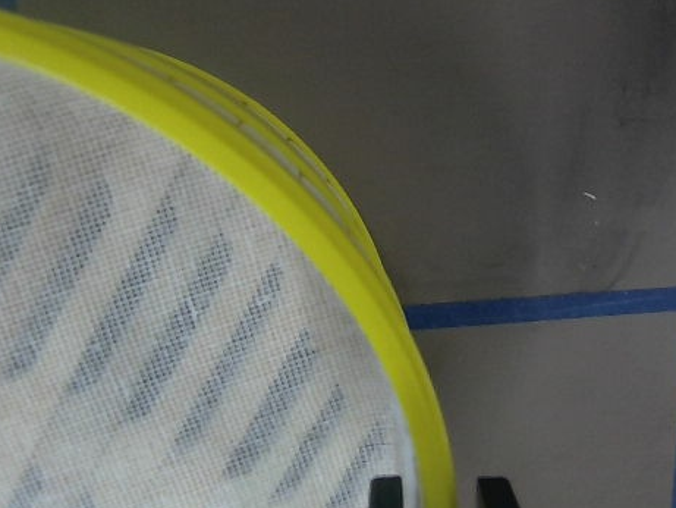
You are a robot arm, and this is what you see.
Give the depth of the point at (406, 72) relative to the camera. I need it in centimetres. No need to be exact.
Approx. 23 centimetres.

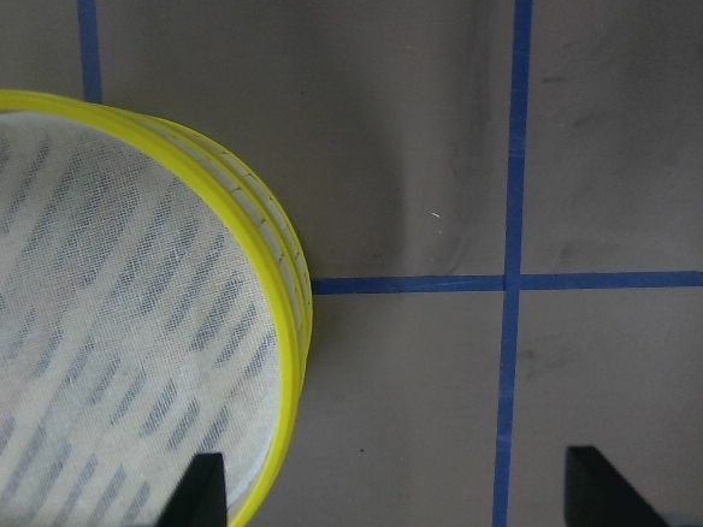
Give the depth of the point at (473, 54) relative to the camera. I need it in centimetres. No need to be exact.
Approx. 31 centimetres.

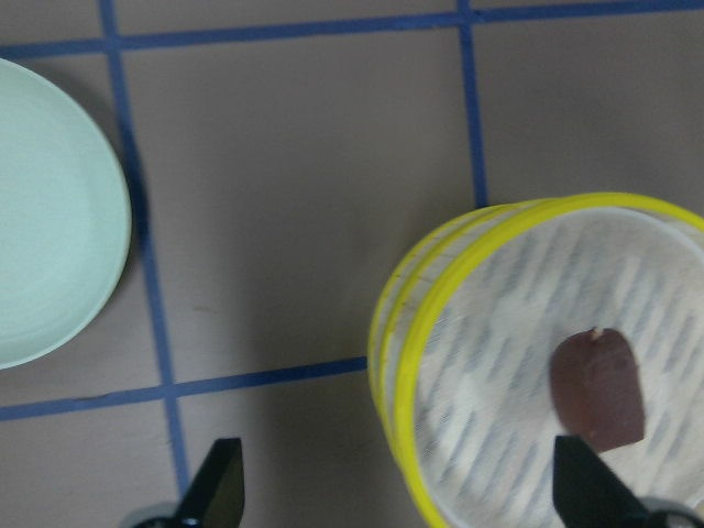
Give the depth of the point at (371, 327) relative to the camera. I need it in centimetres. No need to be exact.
Approx. 38 centimetres.

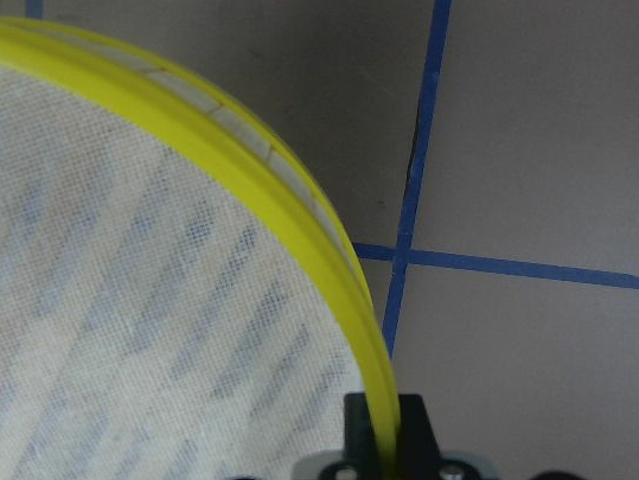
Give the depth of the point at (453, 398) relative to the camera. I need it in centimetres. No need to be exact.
Approx. 39 centimetres.

